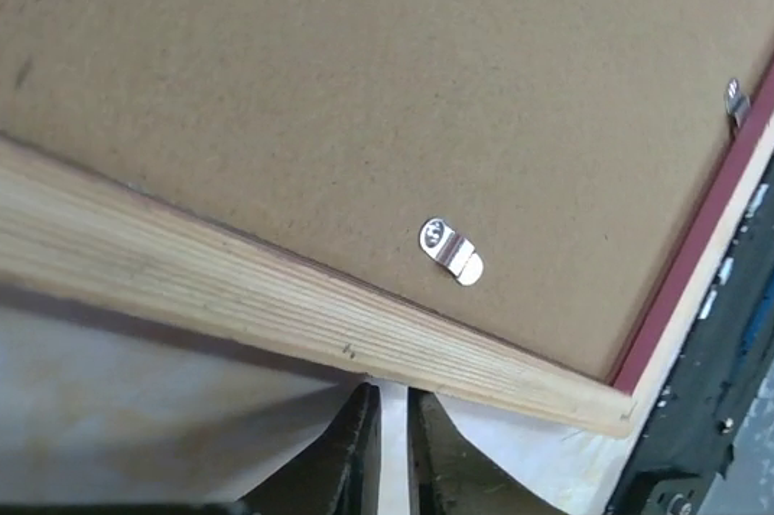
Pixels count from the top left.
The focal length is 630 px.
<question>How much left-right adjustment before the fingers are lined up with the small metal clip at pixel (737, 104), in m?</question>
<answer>right by 0.11</answer>
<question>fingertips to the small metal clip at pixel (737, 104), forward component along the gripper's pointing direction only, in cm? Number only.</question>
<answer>10</answer>
